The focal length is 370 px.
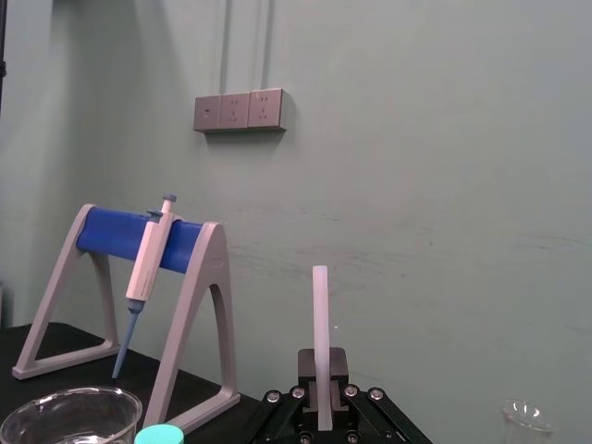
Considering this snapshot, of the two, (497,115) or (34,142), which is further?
(34,142)

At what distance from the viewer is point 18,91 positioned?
1.442 meters

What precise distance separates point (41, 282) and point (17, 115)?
2.246ft

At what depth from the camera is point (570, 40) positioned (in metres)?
0.587

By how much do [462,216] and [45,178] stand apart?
4.685 feet

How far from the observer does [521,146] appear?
619mm

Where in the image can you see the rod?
(320,314)

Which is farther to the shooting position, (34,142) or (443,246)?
(34,142)

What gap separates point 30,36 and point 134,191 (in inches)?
34.74

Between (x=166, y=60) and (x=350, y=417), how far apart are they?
1125 mm

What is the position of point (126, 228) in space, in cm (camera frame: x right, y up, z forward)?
(-26.3, -0.2, 55.1)

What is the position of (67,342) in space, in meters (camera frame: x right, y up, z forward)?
(-0.447, -0.222, 0.696)

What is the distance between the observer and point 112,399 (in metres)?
0.323

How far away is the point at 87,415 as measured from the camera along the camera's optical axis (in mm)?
318

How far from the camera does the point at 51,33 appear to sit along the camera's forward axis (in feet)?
4.360

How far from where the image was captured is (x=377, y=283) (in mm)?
739

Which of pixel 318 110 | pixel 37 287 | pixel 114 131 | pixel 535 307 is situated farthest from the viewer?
pixel 37 287

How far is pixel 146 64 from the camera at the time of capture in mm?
1078
